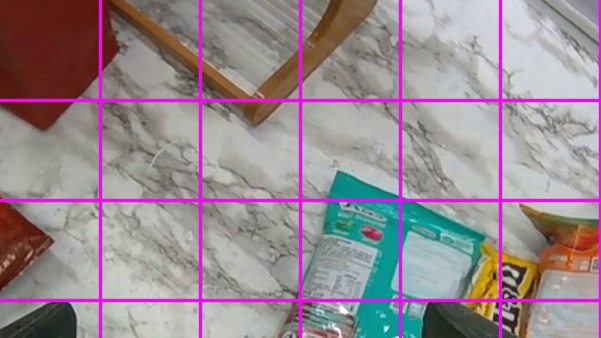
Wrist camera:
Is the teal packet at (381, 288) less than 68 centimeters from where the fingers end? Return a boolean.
true
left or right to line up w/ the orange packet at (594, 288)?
right
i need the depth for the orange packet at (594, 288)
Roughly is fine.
~47 centimeters
